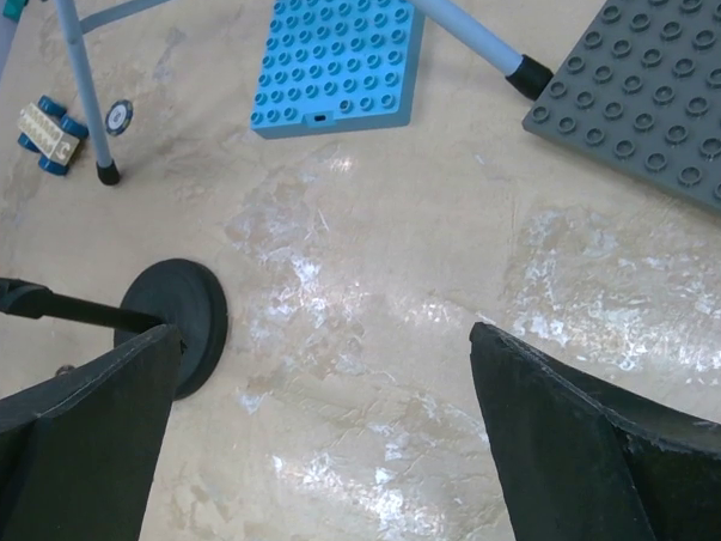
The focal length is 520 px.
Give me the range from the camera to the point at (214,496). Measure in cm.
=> 36.1 cm, roughly.
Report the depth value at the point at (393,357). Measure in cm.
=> Its depth is about 32.3 cm.
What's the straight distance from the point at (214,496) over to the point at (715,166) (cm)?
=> 35.7 cm
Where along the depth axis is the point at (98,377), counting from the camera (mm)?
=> Depth: 97 mm.
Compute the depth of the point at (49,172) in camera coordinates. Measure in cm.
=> Looks like 52.9 cm.
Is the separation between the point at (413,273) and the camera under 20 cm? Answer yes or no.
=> No
